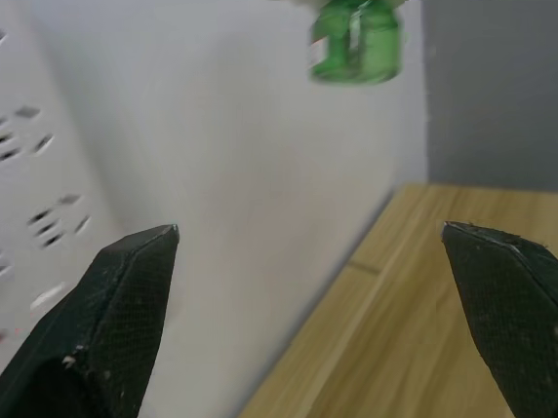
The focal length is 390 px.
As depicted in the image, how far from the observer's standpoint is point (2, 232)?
0.480ft

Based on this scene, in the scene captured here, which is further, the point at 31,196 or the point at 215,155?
the point at 215,155

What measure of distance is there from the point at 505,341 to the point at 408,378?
0.923 feet

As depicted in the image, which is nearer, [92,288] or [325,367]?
[92,288]

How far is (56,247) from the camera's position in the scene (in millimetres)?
162

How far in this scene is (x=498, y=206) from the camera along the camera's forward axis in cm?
49.2

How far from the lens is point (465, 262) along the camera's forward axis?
0.092 meters

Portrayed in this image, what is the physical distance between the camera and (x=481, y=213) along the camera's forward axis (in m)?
0.485

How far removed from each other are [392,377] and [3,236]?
0.301 m

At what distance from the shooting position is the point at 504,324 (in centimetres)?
7.5

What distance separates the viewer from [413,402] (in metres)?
0.304

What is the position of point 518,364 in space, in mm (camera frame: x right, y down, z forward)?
(44, 29, 71)

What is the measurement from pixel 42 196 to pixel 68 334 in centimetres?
11.9

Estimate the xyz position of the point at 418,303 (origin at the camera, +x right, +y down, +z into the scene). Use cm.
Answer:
(14.0, 9.5, 38.6)

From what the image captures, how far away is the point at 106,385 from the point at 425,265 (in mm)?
415

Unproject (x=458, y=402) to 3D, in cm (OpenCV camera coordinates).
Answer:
(13.9, 15.0, 29.6)

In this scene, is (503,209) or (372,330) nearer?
(372,330)

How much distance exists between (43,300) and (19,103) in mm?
81

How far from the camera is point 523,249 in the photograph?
76mm

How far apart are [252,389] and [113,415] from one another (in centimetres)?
29.4

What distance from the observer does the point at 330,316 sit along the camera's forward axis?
398mm

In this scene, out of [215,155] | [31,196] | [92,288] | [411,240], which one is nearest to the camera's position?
[92,288]

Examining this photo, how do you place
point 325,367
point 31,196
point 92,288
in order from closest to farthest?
1. point 92,288
2. point 31,196
3. point 325,367
